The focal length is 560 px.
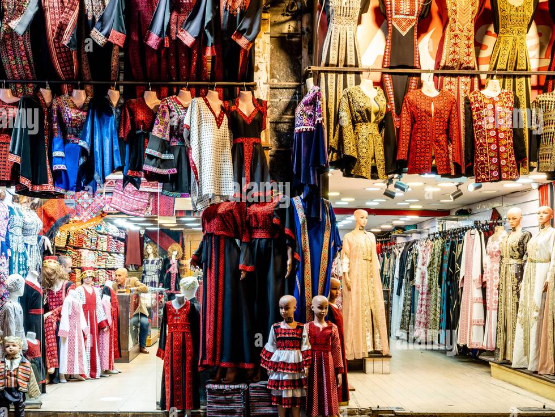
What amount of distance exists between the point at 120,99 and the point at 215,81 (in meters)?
0.78

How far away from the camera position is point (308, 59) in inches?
198

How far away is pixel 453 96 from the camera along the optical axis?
4.70 meters

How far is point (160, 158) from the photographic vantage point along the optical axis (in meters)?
4.34

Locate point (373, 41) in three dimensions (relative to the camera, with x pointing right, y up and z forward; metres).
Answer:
(0.83, 1.45, 4.96)

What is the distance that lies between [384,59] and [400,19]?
0.35m

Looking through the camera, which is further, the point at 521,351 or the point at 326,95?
the point at 521,351

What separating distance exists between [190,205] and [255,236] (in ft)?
2.88

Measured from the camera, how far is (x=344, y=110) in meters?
4.56

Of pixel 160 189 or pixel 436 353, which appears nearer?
pixel 160 189

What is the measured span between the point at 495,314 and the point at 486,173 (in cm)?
280

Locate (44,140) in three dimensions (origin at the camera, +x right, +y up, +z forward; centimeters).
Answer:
(-181, 52, 433)

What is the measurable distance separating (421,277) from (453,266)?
620mm

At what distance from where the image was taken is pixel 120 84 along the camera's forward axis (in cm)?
447

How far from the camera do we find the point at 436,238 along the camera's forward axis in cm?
805

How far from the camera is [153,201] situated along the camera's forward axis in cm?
523

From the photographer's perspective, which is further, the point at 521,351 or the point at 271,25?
the point at 521,351

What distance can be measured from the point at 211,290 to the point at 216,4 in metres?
2.24

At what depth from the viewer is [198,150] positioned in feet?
14.3

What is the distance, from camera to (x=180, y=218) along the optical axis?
5094mm

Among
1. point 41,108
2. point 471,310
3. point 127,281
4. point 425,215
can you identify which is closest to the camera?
point 41,108

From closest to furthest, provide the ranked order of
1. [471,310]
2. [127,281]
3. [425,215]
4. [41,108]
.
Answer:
[41,108], [127,281], [471,310], [425,215]

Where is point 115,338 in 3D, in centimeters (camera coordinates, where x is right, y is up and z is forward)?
(-159, -127, 543)
